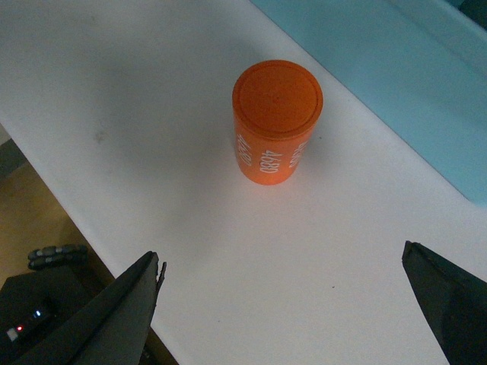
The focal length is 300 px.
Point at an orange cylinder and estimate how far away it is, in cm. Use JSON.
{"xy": [278, 96], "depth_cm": 16.0}
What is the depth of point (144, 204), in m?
0.224
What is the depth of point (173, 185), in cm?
22.9
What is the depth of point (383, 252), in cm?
21.4
